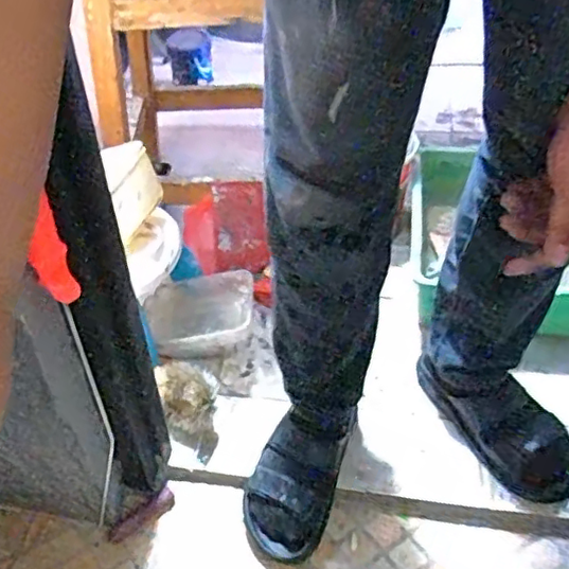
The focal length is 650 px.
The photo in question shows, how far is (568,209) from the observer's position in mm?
562

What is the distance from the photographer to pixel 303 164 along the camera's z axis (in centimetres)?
64.2

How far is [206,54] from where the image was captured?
177.2 cm

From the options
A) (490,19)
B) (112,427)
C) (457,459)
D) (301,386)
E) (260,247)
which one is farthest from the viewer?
(260,247)

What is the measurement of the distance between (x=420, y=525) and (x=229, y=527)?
0.27m

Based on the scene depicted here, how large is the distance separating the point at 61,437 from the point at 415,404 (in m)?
0.56

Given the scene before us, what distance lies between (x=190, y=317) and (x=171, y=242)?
0.511ft

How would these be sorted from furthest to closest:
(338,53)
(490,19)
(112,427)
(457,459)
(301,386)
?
(457,459)
(301,386)
(112,427)
(490,19)
(338,53)

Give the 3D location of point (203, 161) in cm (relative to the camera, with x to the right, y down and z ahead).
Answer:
(-20.3, -30.0, 161.1)

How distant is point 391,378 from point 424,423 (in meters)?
0.09

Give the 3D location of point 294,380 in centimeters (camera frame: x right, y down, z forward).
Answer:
(1.1, 12.9, 85.9)

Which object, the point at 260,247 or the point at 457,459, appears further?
the point at 260,247

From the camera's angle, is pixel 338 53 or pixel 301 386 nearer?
pixel 338 53

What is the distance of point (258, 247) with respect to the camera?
3.972 feet

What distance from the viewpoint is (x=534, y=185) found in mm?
594

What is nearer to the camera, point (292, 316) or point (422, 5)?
point (422, 5)

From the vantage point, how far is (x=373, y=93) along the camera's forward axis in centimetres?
61.9

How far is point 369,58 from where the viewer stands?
0.59m

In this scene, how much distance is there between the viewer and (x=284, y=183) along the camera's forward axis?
0.68m

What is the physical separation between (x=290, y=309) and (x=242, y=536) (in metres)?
0.35

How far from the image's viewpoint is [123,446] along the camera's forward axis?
81.2cm

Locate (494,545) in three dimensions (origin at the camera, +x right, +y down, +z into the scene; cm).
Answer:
(28.6, 36.0, 90.5)

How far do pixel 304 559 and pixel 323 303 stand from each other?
1.221ft
